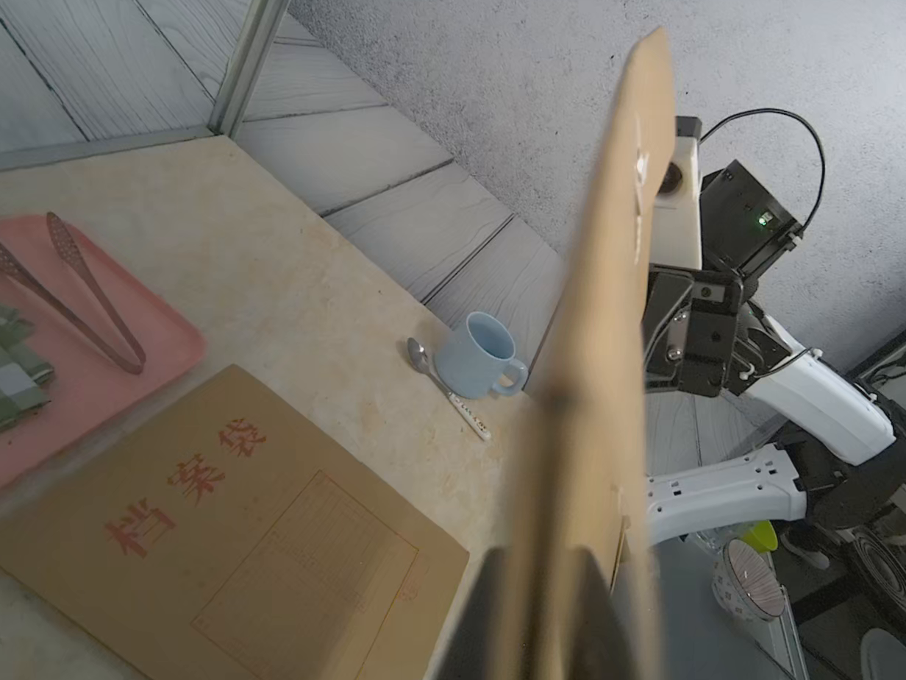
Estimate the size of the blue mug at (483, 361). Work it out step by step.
True size ≈ 11.7 cm
Opposite edges: (454, 392), (510, 335)
Apparent size = √((510 - 454)² + (392 - 335)²) = 80 px
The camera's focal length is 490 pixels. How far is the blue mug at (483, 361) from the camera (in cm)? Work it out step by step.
Depth = focal length · true size / apparent size = 490 · 11.7 / 80 = 71.7 cm
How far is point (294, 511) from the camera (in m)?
0.480
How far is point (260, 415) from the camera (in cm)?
52.2
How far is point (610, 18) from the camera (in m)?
0.667
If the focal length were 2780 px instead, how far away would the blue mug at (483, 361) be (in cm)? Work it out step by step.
Depth = focal length · true size / apparent size = 2780 · 11.7 / 80 = 406.6 cm
